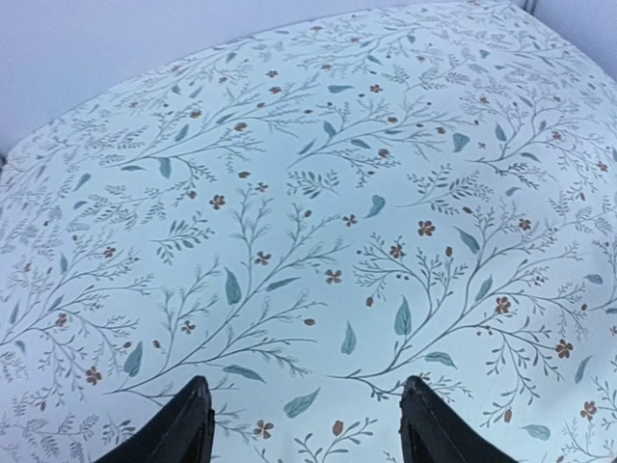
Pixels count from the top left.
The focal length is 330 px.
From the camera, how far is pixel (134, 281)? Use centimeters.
27.9 cm
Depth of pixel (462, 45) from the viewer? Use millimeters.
424 mm
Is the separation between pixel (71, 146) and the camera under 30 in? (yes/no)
Yes
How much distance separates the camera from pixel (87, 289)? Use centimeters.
27.9 cm
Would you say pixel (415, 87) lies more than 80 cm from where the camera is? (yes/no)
No
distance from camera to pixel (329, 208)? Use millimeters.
297 mm
